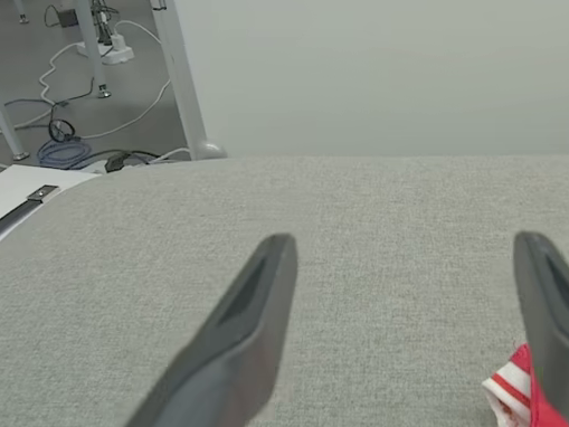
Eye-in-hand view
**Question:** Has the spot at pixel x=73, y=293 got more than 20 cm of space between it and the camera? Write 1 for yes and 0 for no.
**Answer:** 1

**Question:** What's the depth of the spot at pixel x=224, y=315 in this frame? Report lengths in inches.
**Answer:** The camera is 3.5 in from the spot at pixel x=224, y=315.

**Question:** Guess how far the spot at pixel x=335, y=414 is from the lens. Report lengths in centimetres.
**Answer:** Around 25.4 cm.

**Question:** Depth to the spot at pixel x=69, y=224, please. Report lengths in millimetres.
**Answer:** 451 mm from the camera.

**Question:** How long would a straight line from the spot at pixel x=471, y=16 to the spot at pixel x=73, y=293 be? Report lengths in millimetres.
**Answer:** About 488 mm apart.

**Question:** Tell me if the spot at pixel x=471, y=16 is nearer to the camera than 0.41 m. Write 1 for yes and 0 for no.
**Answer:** 0

